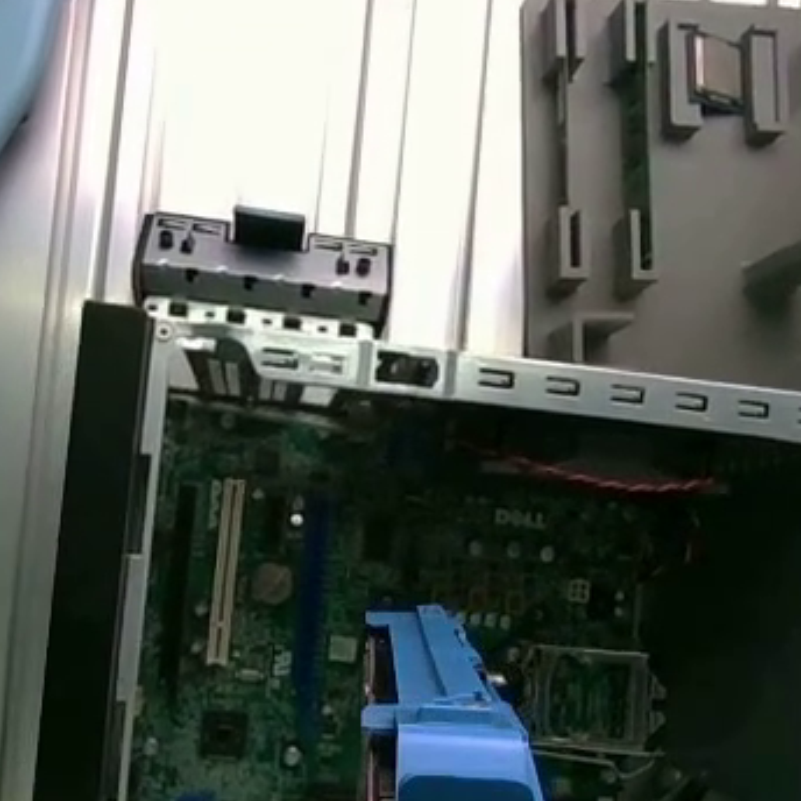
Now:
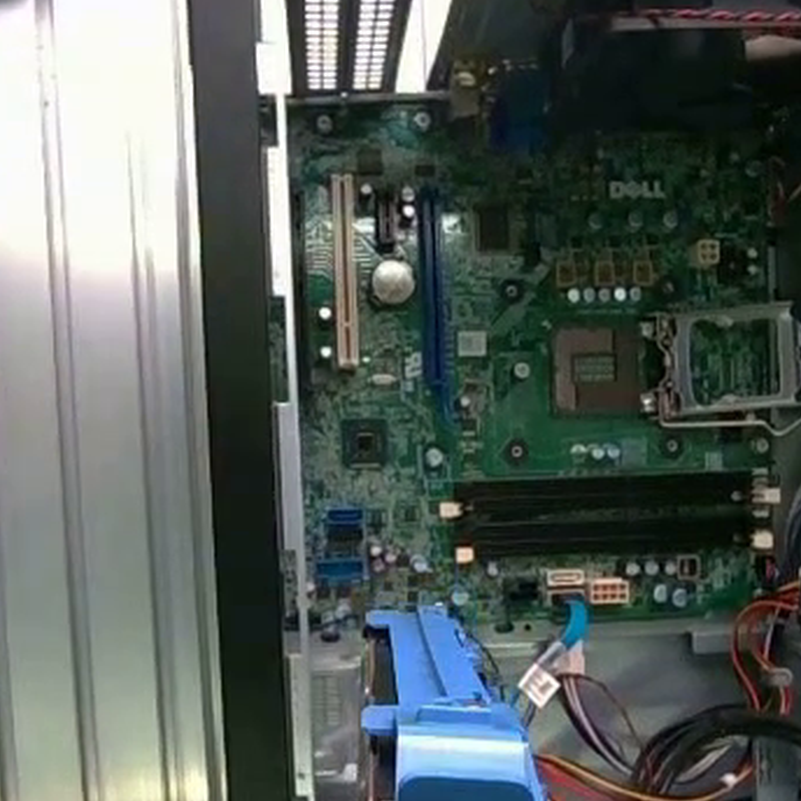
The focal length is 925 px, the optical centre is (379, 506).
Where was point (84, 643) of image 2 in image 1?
out of view
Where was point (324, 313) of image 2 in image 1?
[200, 610]
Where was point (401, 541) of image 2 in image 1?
out of view
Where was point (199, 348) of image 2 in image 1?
hidden
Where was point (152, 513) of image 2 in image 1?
[1, 773]
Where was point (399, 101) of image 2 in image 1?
[303, 408]
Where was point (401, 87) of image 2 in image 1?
[306, 400]
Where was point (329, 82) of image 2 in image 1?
[235, 391]
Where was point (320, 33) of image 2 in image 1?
[223, 374]
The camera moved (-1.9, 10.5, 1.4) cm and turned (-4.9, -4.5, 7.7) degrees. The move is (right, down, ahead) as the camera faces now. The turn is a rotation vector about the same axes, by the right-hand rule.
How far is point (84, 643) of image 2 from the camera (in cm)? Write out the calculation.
Same point in image 1: out of view, so can't triangulate
Estimated depth ≈ 44.1 cm
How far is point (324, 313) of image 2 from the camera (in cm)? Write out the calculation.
Same point in image 1: (200, 610)
Lens distortion: small
Corrected for the turn = (200, 610) rotated by (4.9, 4.5, -7.7) degrees = (285, 548)
Disparity in y = 548 - 313 = 235 px
Pixels from centre = 548 - 506 = 42 px
Depth = (focal length * move down - pixels from centre * move ahead) / disparity = (925 * 10.5 - 42 * 1.4) / 235 = (9712.5 - 58.8) / 235 = 9653.7 / 235 = 41.1 cm
